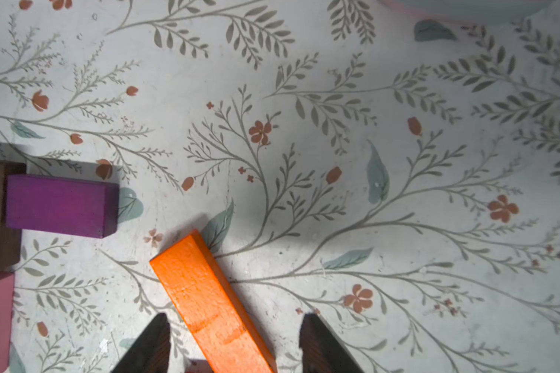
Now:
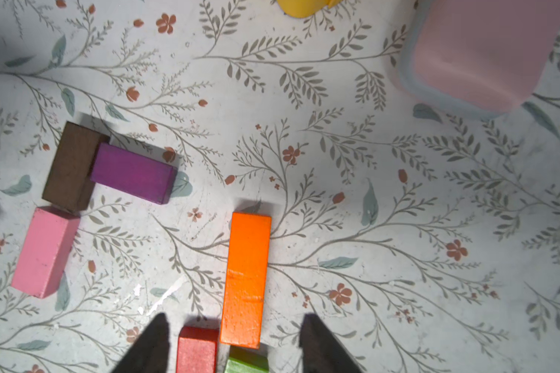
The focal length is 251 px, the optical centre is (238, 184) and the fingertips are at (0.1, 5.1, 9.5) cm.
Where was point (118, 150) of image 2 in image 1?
[34, 179]
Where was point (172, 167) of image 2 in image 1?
[109, 185]
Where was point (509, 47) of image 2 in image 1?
out of view
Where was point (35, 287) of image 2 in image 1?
out of view
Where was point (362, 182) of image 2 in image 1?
[362, 147]
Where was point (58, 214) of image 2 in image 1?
out of view
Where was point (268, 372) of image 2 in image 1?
out of view
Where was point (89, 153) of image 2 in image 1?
out of view
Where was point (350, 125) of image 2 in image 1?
[332, 74]
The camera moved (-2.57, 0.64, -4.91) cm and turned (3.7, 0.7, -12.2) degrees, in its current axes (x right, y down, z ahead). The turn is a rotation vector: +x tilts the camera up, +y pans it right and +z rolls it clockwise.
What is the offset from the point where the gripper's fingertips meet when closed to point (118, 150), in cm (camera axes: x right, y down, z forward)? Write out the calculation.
Same point in image 1: (34, 179)
Lens distortion: small
With the camera's turn undone = (34, 179) rotated by (-3.7, -0.7, 12.2) degrees = (34, 152)
Disparity in x = 34 - 118 = -84 px
Pixels from centre = 34 - 238 = -204 px
Depth = (focal length × move right - pixels from centre × move ahead) / disparity = (251 × (-2.57) - (-204) × (-4.91)) / (-84) = (-645.07 - 1001.64) / (-84) = -1646.71 / (-84) = 19.6 cm
Right of the camera = (x - centre x) × depth / focal length = (118 - 238) × 19.6 / 251 = -9.4 cm
Down from the camera = (y - centre y) × depth / focal length = (150 - 184) × 19.6 / 251 = -2.7 cm
From the fingertips = (right, down, depth) - fingertips = (-9.4, -2.7, 19.6) - (0.1, 5.1, 9.5) = (-9.5, -7.8, 10.1) cm
Would the fingertips close on that exact spot? no
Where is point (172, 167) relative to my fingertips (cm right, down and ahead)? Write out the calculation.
Same point in image 1: (109, 185)
Lens distortion: small
With the camera's turn undone = (109, 185) rotated by (-3.7, -0.7, 12.2) degrees = (106, 173)
Disparity in x = 106 - 172 = -66 px
Pixels from centre = 106 - 238 = -132 px
Depth = (focal length × move right - pixels from centre × move ahead) / disparity = (251 × (-2.57) - (-132) × (-4.91)) / (-66) = (-645.07 - 648.12) / (-66) = -1293.19 / (-66) = 19.6 cm
Right of the camera = (x - centre x) × depth / focal length = (172 - 238) × 19.6 / 251 = -5.2 cm
Down from the camera = (y - centre y) × depth / focal length = (167 - 184) × 19.6 / 251 = -1.3 cm
From the fingertips = (right, down, depth) - fingertips = (-5.2, -1.3, 19.6) - (0.1, 5.1, 9.5) = (-5.3, -6.4, 10.1) cm
Would the fingertips close on that exact spot? no
